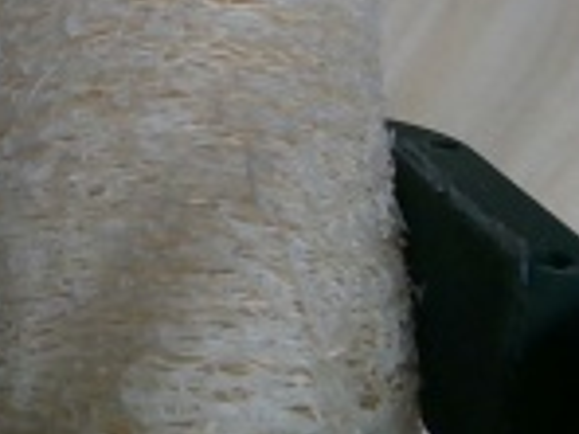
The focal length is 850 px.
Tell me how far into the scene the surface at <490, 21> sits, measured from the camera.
6.9 inches.
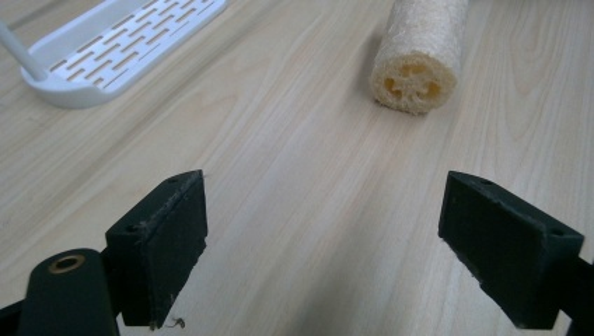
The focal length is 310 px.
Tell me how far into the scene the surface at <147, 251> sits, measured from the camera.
2.5 inches.
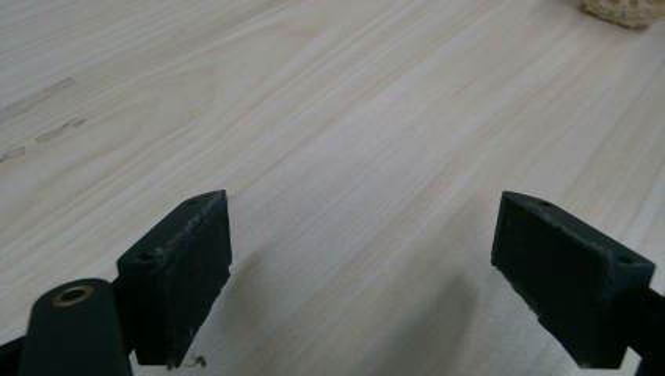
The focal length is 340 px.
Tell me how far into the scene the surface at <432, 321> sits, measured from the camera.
4.2 inches.
